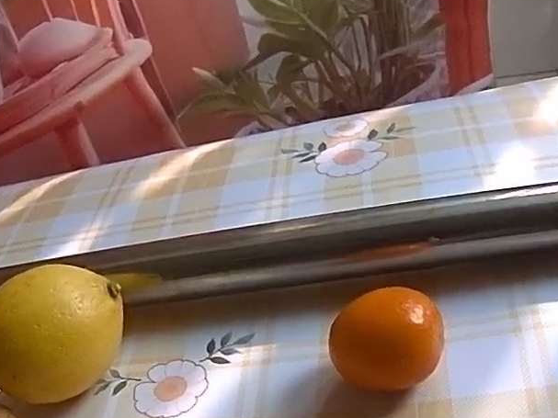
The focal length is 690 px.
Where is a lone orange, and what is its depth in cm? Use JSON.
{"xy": [385, 338], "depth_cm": 22.0}
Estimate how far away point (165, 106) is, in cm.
75.2
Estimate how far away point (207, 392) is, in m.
0.262
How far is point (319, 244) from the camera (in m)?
0.271
